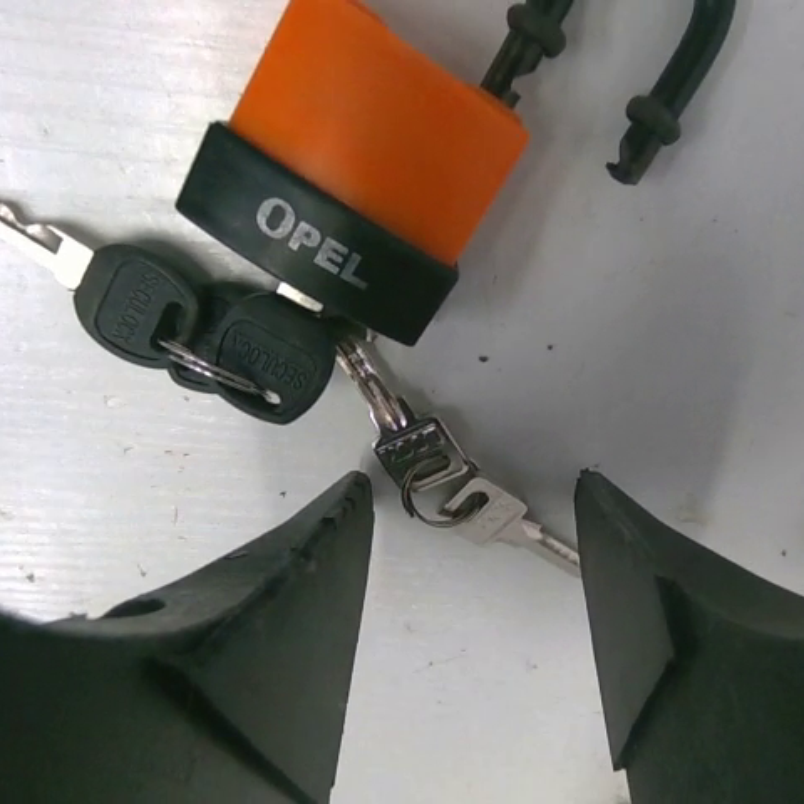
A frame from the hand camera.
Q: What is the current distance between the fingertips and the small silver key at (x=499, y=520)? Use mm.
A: Approx. 11 mm.
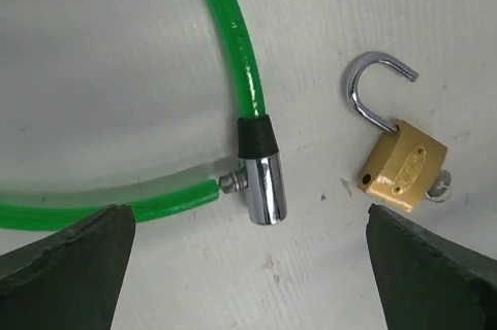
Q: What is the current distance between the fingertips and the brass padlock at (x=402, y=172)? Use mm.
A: Approx. 127 mm.
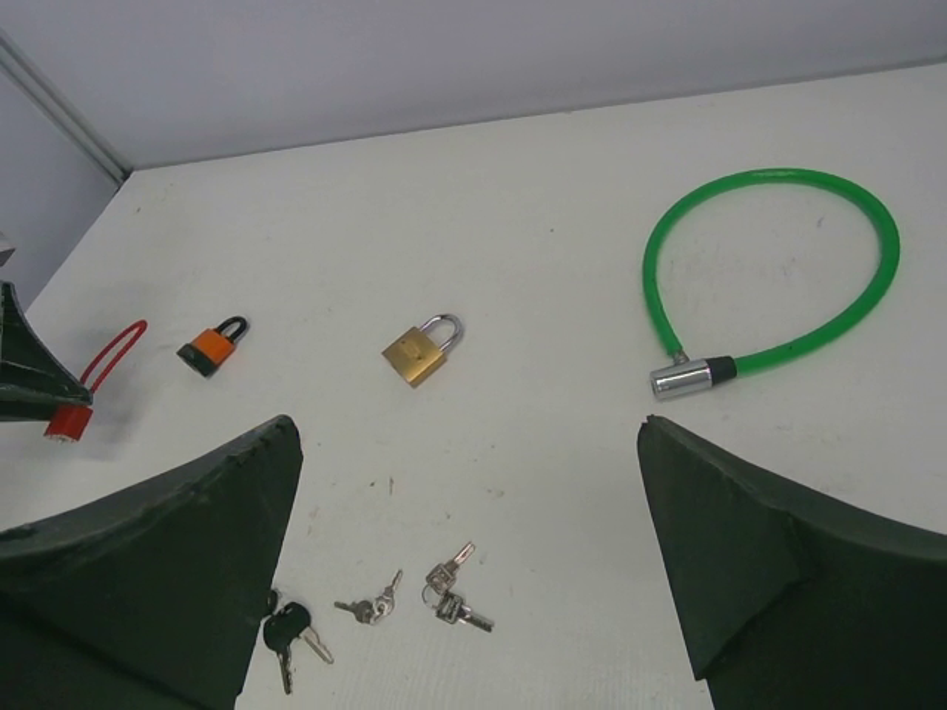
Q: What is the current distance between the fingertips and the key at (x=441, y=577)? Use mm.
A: Approx. 282 mm.
